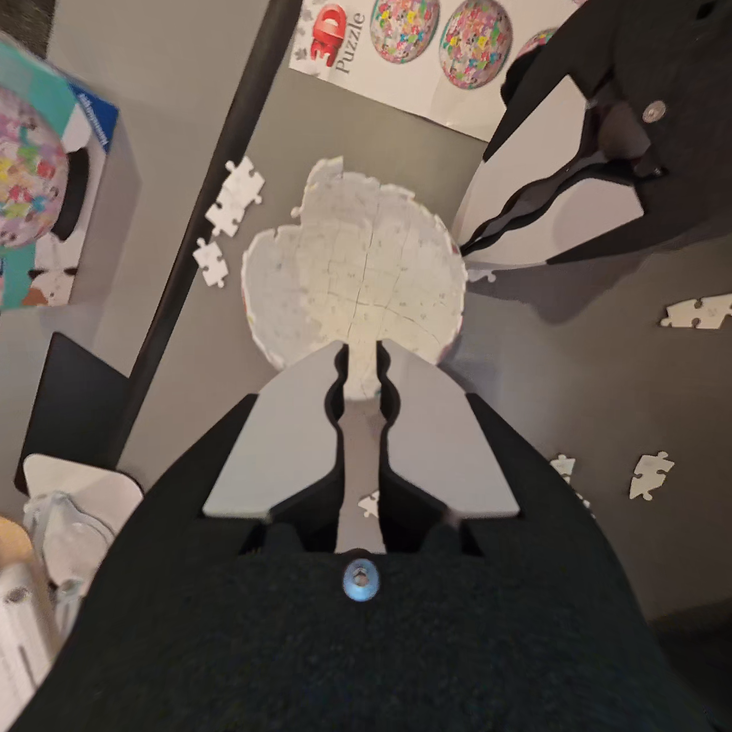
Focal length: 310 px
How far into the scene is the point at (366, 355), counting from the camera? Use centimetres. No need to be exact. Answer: The point at (366, 355) sits about 20 centimeters away.
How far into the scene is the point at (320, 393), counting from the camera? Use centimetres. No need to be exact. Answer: The point at (320, 393) sits about 9 centimeters away.
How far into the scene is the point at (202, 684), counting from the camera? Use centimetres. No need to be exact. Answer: The point at (202, 684) sits about 4 centimeters away.
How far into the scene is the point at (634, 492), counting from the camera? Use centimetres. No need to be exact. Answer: The point at (634, 492) sits about 26 centimeters away.
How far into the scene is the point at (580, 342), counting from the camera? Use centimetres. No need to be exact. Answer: The point at (580, 342) sits about 24 centimeters away.
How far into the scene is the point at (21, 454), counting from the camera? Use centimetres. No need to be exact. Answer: The point at (21, 454) sits about 39 centimeters away.
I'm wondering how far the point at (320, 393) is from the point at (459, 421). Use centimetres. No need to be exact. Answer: It's about 4 centimeters.
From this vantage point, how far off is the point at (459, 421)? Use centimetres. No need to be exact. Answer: The point at (459, 421) sits about 8 centimeters away.
